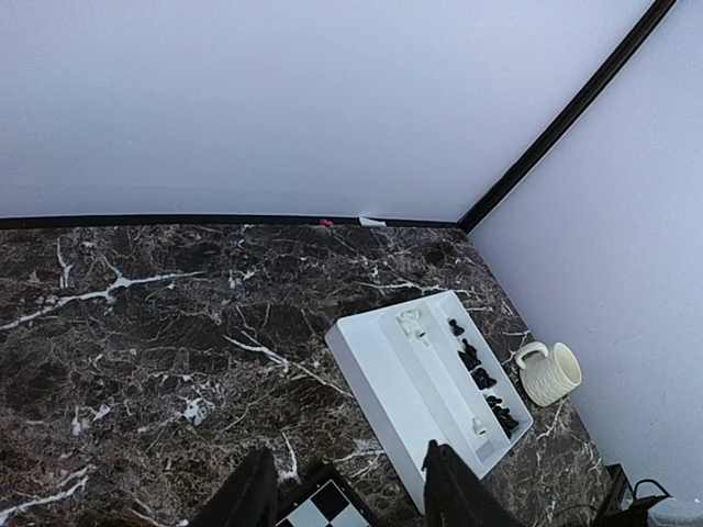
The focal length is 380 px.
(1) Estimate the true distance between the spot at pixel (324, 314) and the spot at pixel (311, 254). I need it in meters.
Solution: 0.104 metres
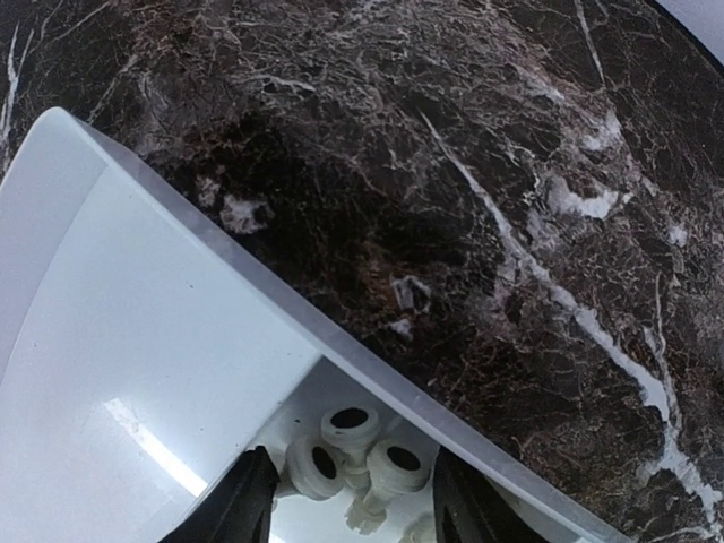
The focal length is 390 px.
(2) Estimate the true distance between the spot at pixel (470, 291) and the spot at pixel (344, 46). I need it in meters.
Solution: 0.086 metres
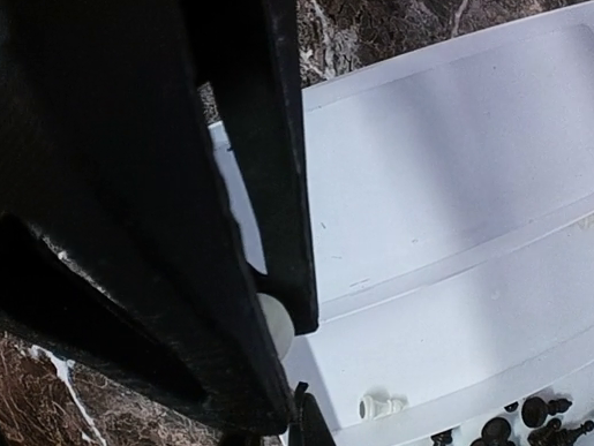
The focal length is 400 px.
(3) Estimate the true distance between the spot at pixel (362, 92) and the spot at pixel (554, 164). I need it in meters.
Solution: 0.117 metres
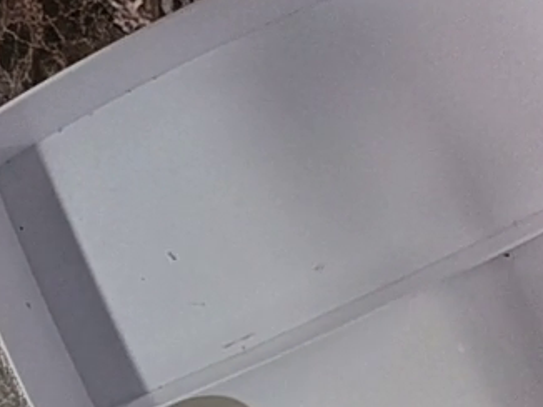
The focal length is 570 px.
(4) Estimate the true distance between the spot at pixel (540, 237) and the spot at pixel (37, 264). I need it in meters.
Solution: 0.177 metres
